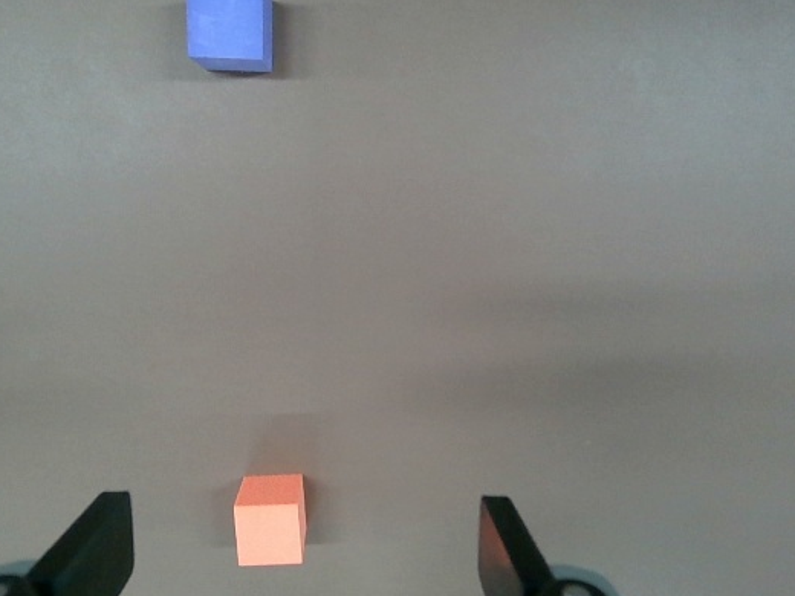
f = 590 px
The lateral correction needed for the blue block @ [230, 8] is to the left.
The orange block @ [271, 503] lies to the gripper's left.
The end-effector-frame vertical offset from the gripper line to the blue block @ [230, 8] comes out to 24.4 centimeters up.
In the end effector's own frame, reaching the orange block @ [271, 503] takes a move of 5.9 centimeters left, 17.9 centimeters down and 36.6 centimeters forward.
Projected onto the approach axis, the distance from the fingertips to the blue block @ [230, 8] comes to 32.2 centimeters.
